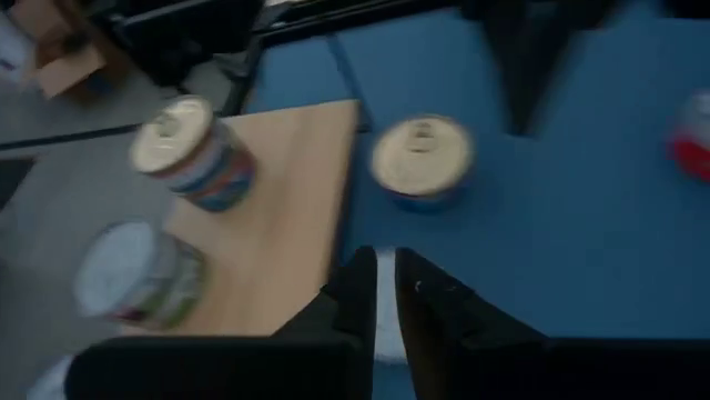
Width-wise, the gold-lidded tin at column 422, row 161 comes in at 8.7 cm.
